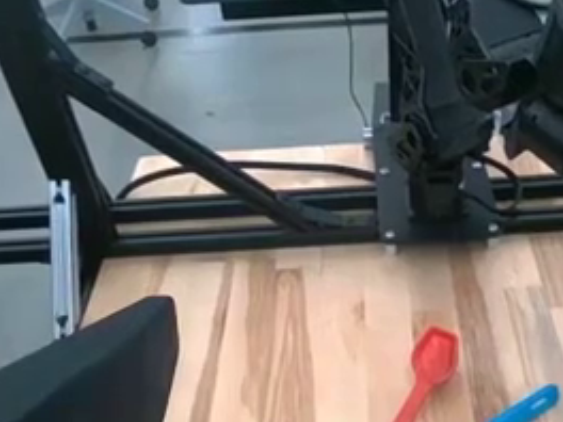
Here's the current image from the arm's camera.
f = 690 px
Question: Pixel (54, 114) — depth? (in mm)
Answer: 658 mm.

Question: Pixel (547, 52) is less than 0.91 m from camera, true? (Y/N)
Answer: Y.

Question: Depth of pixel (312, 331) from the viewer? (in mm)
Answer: 675 mm.

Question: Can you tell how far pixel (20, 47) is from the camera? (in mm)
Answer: 611 mm.

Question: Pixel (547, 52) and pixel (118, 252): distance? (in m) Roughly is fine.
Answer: 0.53 m.

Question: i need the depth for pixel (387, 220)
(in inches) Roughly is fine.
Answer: 29 in.

